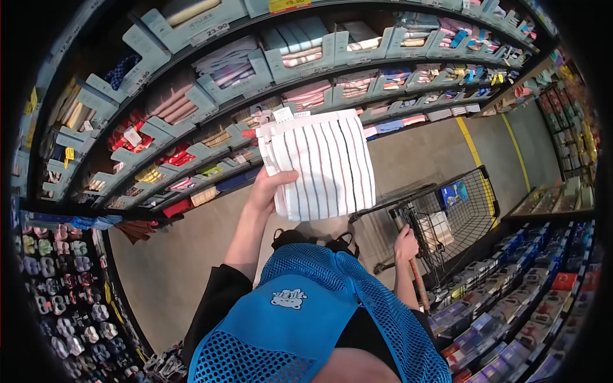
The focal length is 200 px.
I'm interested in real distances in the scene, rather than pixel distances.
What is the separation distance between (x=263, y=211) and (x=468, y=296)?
1.46 m

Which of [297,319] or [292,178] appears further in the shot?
[292,178]

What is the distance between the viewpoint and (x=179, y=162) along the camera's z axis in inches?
29.87

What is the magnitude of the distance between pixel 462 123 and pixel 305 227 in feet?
6.28

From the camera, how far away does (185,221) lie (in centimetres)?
162.2

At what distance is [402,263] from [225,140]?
832 mm

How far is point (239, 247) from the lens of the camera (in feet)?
1.20

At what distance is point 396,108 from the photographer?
3.389 feet

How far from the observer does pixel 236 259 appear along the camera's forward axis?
36.7 cm

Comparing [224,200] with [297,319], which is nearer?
[297,319]

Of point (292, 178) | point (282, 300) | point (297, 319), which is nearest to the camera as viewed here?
point (297, 319)

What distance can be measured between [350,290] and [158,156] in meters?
0.85

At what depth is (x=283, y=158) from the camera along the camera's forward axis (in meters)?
0.31

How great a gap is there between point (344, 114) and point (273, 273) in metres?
0.40

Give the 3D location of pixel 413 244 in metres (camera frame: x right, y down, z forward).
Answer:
(0.343, 0.152, 0.577)

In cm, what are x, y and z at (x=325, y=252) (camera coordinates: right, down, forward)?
(4.5, 15.9, 56.3)

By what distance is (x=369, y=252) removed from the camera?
4.698 ft

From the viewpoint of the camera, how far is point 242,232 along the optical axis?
1.183 feet

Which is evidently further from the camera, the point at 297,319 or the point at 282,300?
the point at 282,300

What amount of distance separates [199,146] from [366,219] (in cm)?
125.0

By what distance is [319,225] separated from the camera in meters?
1.50

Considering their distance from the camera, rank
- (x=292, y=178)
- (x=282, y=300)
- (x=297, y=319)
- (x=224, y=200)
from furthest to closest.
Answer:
(x=224, y=200), (x=292, y=178), (x=282, y=300), (x=297, y=319)

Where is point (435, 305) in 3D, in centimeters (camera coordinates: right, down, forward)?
(50.0, 42.9, 58.1)
